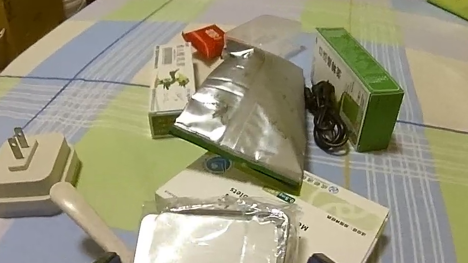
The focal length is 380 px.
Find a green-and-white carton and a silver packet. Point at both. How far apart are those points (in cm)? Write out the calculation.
Green-and-white carton: at (368, 93), depth ~ 23.4 cm
Silver packet: at (245, 114), depth ~ 22.2 cm
Gap across the image ~ 8.7 cm
Depth gap = 23.4 - 22.2 = 1.2 cm
Straight-line distance = sqrt(gap across the image**2 + depth gap**2) = sqrt(8.7**2 + 1.2**2) = 8.8 cm
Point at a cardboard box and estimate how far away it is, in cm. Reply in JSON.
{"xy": [340, 224], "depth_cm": 18.6}
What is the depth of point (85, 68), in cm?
38.7
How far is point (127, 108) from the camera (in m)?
0.323
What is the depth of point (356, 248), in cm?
17.4
